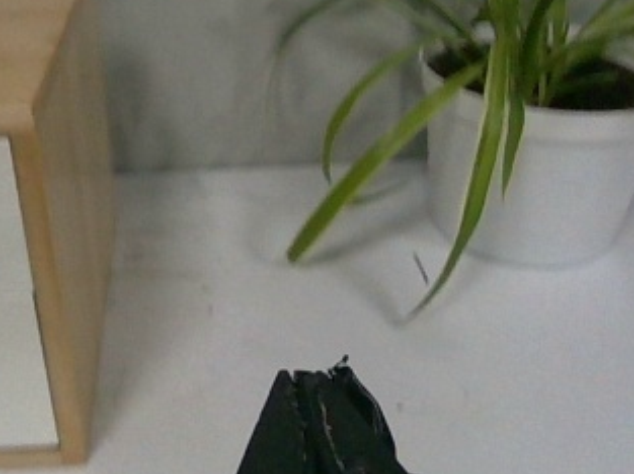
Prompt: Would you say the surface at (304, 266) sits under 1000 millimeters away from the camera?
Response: yes

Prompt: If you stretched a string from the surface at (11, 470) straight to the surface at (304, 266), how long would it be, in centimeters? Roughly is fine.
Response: 26

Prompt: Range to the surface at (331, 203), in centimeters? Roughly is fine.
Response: 54

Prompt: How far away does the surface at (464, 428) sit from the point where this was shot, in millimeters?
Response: 468

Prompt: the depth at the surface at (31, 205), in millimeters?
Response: 326

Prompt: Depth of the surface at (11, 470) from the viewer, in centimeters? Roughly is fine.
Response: 41

